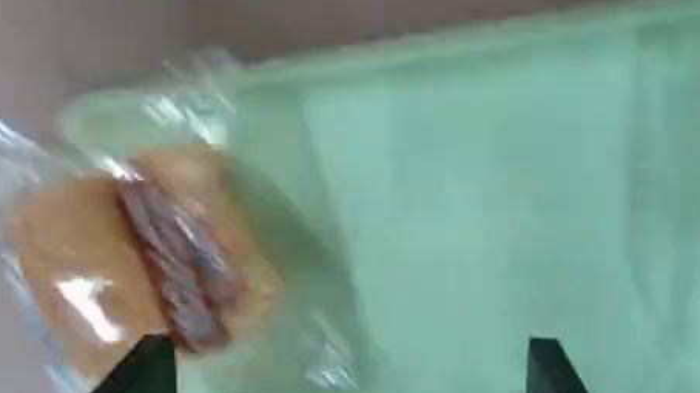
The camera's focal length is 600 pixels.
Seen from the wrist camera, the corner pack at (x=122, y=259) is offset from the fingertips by 84 millimeters left.
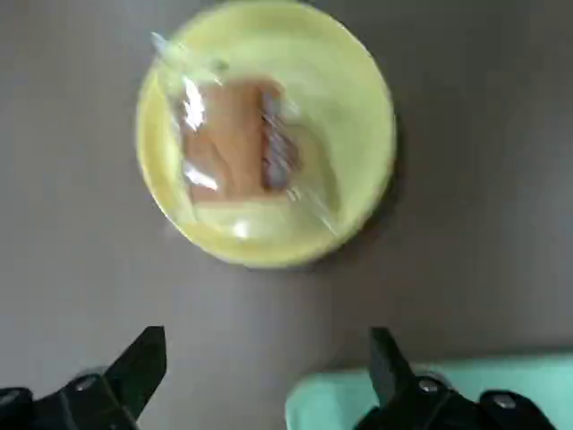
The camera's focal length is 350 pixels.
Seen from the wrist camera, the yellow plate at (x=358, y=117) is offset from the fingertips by 58 millimeters right.
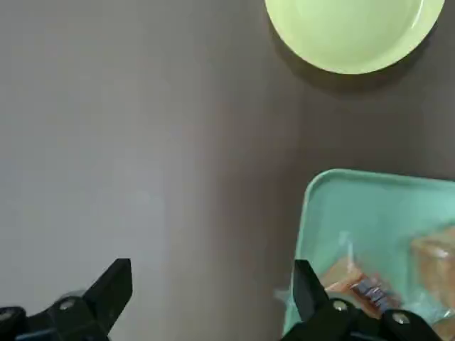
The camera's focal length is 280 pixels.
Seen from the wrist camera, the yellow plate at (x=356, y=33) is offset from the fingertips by 144 millimeters right.
